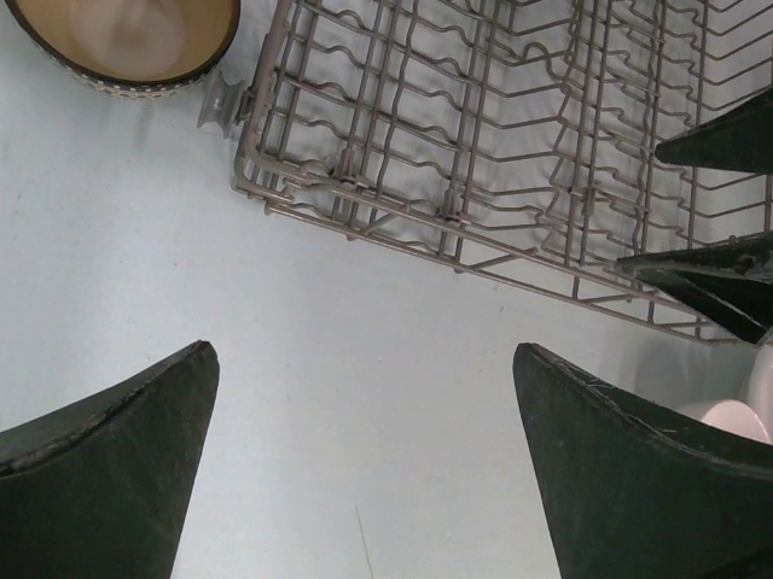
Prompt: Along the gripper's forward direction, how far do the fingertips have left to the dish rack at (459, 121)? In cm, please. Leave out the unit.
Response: 27.5

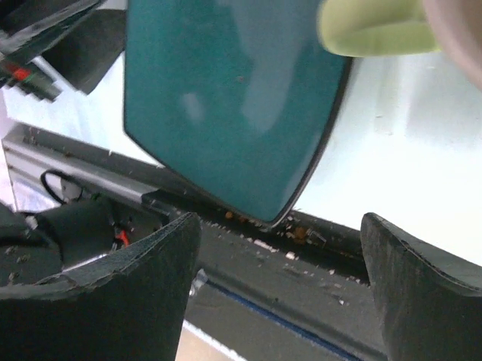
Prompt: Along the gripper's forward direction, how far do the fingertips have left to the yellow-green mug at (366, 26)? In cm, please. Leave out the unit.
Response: 1.9

